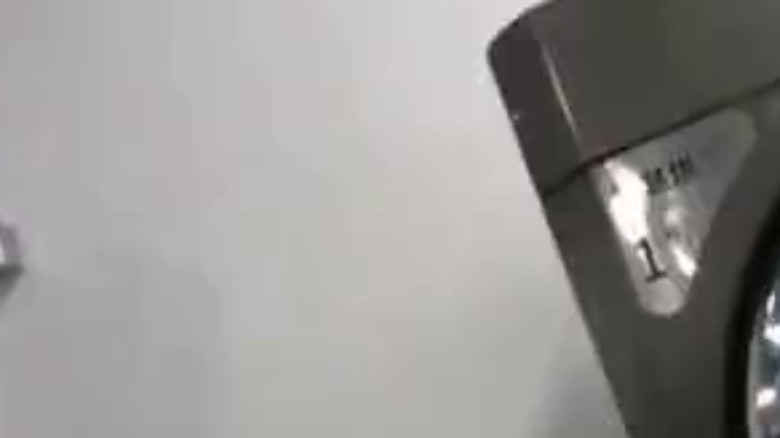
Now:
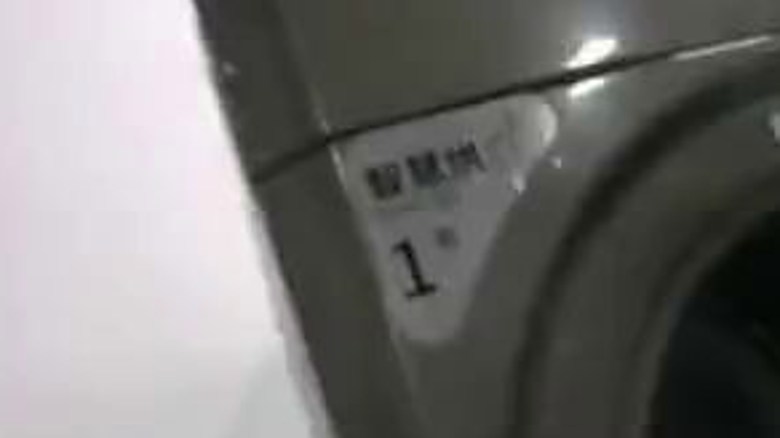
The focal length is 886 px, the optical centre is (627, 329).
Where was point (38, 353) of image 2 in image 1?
[429, 281]
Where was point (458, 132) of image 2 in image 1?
[678, 148]
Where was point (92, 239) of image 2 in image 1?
[456, 188]
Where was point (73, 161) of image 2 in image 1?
[437, 126]
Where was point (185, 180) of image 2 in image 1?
hidden
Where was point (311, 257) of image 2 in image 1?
[581, 254]
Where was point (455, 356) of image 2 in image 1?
[684, 324]
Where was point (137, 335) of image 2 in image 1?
[495, 262]
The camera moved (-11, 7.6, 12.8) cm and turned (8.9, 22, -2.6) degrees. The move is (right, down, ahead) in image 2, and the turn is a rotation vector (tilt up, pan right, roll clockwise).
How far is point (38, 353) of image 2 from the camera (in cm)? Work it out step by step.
Match in image 1: (429, 281)
Lens distortion: small
With the camera's turn undone = (429, 281) rotated by (-8.9, -22, 2.6) degrees = (14, 405)
Parallax in y = 405 − 353 = 52 px
Pixels from centre = 405 − 329 = 76 px
Depth = (focal length × move down − pixels from centre × move ahead) / parallax = (886 × 7.6 − 76 × 12.8) / 52 = (6733.6 − 972.8) / 52 = 5760.8 / 52 = 110.8 cm
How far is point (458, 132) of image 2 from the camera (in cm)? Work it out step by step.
Match in image 1: (678, 148)
Lens distortion: small
With the camera's turn undone = (678, 148) rotated by (-8.9, -22, 2.6) degrees = (334, 279)
Parallax in y = 279 − 132 = 147 px
Pixels from centre = 279 − 329 = -50 px
Depth = (focal length × move down − pixels from centre × move ahead) / parallax = (886 × 7.6 − (-50) × 12.8) / 147 = (6733.6 − (-640)) / 147 = 7373.6 / 147 = 50.2 cm
